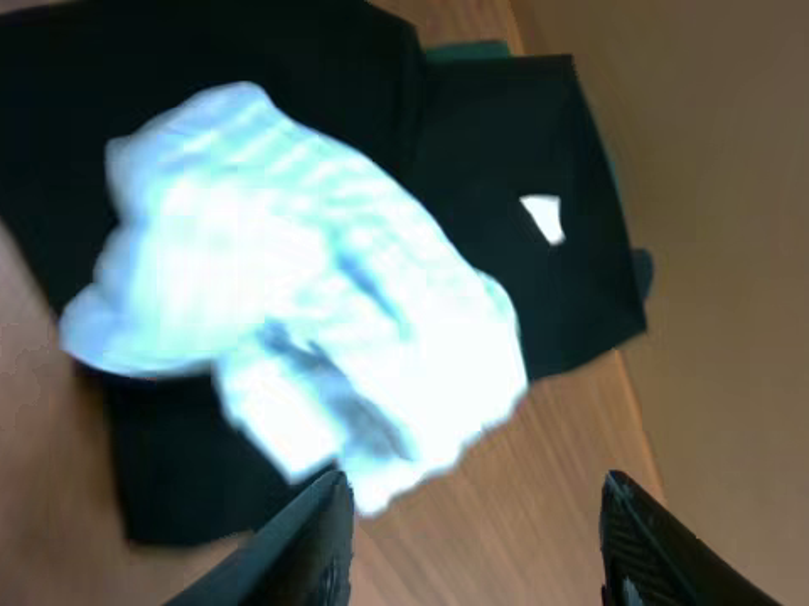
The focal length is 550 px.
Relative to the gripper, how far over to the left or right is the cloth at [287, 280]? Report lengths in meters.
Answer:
That's 0.059 meters to the left.
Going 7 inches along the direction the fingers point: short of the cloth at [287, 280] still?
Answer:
no
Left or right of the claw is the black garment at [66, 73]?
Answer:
Should be left.
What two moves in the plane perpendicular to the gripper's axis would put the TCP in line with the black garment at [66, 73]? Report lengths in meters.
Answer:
It's 0.152 meters to the left and 0.061 meters up in the gripper's frame.
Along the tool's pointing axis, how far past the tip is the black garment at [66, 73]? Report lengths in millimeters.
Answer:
I'd say 145 millimeters.
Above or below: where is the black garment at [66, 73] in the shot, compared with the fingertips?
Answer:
The black garment at [66, 73] appears above the fingertips in the shot.
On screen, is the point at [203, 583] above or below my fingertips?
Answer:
The point at [203, 583] appears below the fingertips in the frame.
